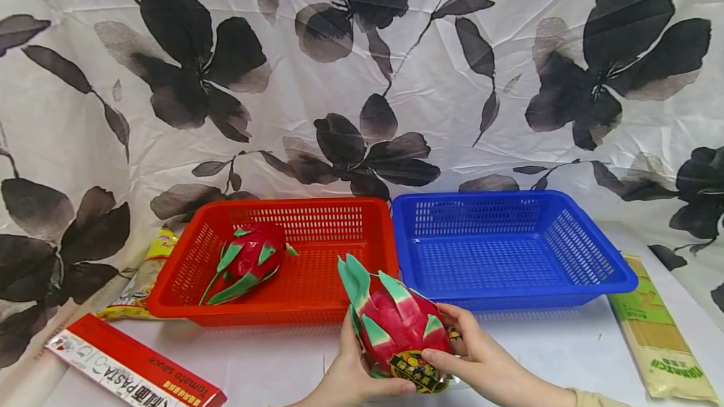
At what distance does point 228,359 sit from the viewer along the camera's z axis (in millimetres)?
523

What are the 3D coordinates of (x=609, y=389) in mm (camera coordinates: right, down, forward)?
(349, 291, 466)

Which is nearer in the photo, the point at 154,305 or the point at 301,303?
the point at 154,305

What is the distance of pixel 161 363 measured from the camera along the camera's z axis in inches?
19.29

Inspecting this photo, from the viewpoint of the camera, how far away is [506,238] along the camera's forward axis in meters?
0.71

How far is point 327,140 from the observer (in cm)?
64.4

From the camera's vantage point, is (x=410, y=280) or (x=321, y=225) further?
(x=321, y=225)

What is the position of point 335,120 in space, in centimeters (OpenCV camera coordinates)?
(-4.5, -15.8, 61.3)

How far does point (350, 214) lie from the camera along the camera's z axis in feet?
2.26

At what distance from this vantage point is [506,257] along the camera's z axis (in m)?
0.67

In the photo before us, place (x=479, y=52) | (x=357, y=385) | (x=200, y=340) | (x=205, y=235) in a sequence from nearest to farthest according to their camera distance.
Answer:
(x=357, y=385)
(x=479, y=52)
(x=200, y=340)
(x=205, y=235)

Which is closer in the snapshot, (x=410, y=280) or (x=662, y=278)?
(x=410, y=280)

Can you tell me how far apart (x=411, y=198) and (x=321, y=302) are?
0.899ft

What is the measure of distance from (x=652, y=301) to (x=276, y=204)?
27.19 inches

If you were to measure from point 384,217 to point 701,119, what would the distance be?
0.49m

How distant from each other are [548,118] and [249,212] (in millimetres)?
573

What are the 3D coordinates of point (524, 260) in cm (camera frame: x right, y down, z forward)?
(31.6, 12.3, 66.2)

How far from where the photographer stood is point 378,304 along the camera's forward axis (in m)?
0.38

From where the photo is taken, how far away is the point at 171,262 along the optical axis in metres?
0.55

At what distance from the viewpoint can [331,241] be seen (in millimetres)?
707

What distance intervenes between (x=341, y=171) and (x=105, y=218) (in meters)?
0.39

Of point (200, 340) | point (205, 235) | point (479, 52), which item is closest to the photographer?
point (479, 52)

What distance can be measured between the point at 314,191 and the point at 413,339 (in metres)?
0.45
